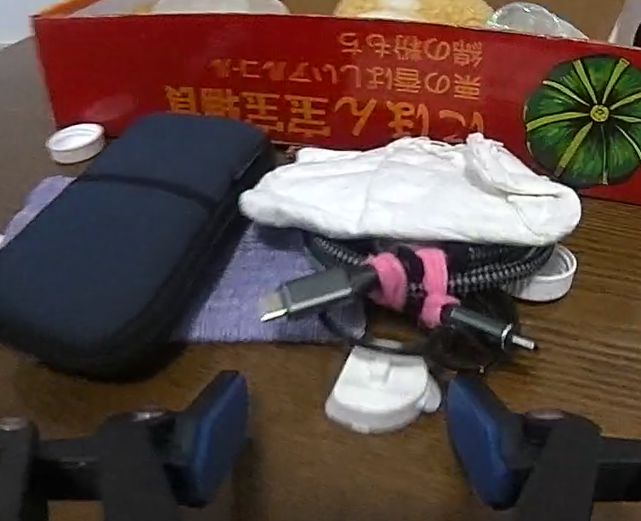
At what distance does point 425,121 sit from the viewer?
10.21 inches

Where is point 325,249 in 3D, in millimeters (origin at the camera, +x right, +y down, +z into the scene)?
(1, -3, 199)

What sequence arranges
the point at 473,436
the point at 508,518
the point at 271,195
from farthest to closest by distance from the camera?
1. the point at 271,195
2. the point at 508,518
3. the point at 473,436

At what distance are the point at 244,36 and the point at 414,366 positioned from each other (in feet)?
0.55

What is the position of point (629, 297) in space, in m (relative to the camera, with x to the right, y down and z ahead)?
(0.108, 0.014, 0.204)

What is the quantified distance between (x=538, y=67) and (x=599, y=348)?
0.11 meters

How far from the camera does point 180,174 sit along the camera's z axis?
22.7 centimetres

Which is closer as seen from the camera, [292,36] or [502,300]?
[502,300]

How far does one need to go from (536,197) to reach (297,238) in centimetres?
8.9

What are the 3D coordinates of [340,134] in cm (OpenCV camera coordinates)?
(0.9, -5.6, 27.9)

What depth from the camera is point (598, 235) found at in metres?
0.23

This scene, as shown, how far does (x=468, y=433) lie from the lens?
0.365 ft

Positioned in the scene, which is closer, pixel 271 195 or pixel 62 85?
pixel 271 195

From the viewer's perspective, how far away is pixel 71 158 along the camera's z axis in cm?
30.9

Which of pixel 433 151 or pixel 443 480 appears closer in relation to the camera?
pixel 443 480

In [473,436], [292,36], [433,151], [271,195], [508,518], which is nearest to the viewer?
[473,436]

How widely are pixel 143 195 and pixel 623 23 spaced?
348mm

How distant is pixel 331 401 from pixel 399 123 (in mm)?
140

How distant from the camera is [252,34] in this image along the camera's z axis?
26.1 cm

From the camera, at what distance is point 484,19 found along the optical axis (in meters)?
0.33

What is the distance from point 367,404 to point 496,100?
14.1cm

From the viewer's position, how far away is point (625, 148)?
234 millimetres

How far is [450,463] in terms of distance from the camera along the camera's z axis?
0.16 m
